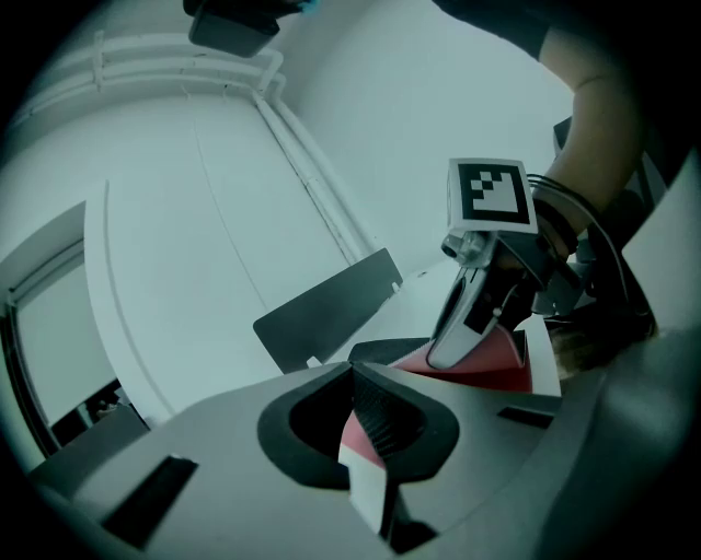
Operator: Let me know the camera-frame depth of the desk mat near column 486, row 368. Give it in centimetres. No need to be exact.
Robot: 11 centimetres
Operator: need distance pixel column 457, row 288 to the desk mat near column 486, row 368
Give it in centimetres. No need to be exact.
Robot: 8 centimetres
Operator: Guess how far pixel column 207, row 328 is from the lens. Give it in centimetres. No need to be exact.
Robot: 43 centimetres
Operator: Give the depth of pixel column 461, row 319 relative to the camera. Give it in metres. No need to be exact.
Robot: 0.11 metres
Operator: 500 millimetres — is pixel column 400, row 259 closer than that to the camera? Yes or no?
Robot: no
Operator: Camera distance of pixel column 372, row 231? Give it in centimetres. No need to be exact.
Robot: 102 centimetres
